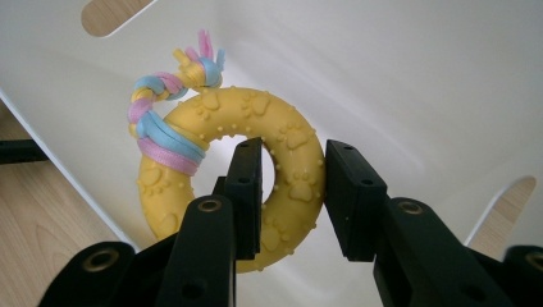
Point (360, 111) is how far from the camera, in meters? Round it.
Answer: approximately 0.25 meters
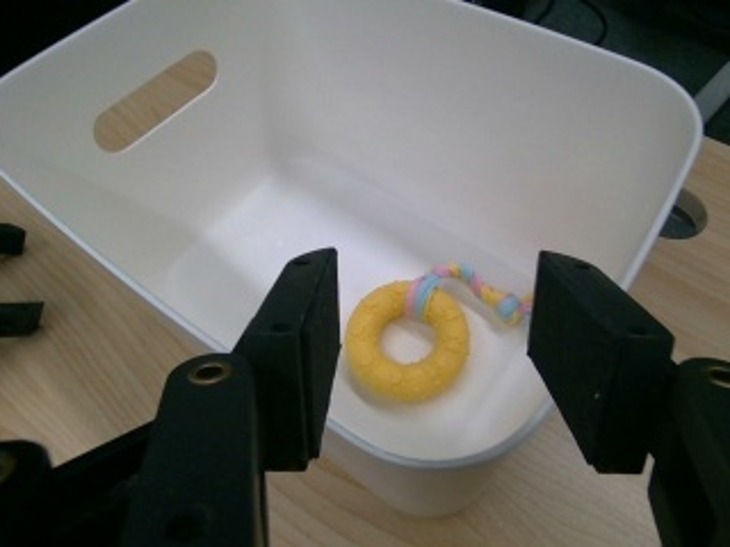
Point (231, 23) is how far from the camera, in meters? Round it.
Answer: approximately 0.29 meters
